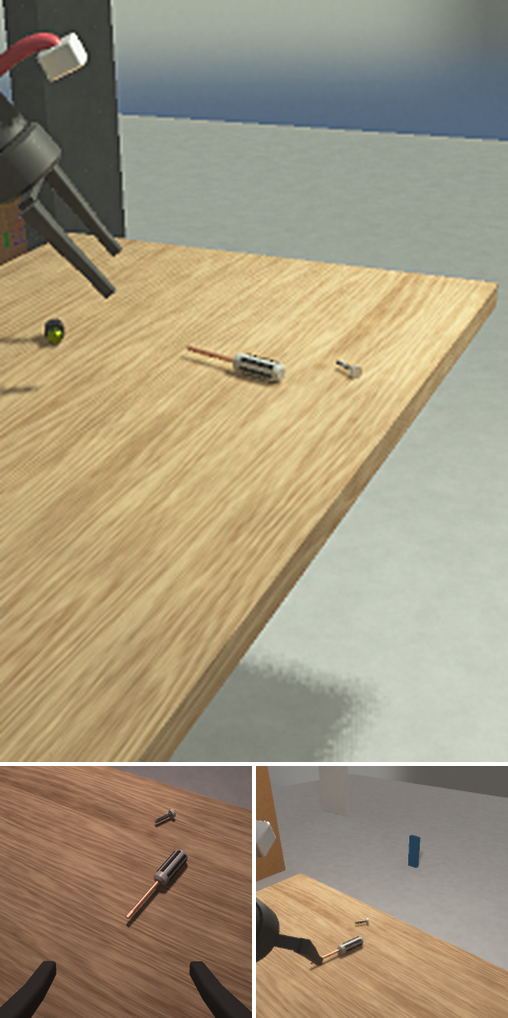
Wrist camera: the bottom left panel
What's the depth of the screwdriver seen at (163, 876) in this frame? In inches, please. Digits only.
11.0

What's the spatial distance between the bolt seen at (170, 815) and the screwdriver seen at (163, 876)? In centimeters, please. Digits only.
10.2

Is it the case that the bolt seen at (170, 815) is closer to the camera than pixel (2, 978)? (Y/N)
N

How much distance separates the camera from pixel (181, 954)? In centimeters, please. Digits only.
25.9

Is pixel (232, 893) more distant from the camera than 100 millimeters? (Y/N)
Y

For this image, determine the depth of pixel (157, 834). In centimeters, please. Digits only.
32.7

